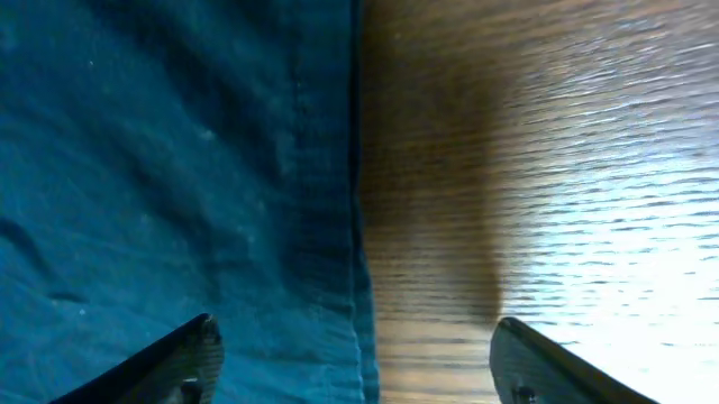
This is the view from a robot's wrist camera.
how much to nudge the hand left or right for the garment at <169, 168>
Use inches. It comes to 2.0in left.
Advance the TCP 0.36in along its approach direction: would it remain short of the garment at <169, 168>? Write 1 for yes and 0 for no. 1
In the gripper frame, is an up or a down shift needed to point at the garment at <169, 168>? It's up in the gripper's frame.
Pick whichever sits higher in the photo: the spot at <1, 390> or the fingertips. The fingertips are higher in the photo.
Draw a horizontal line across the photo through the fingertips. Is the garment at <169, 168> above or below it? The garment at <169, 168> appears above the fingertips in the photo.
